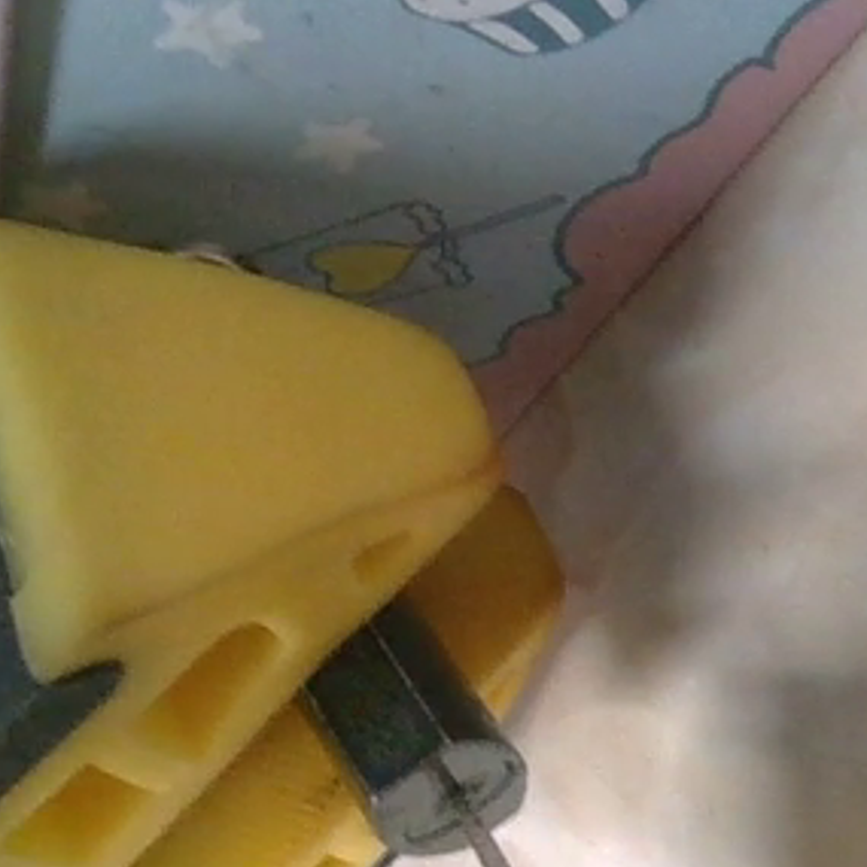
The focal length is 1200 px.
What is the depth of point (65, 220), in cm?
9.1
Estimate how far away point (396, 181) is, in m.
0.10
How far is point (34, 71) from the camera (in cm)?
7.8
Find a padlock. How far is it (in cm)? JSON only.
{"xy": [412, 740], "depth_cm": 9.0}
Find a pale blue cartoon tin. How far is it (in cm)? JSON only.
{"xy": [524, 65], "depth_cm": 8.7}
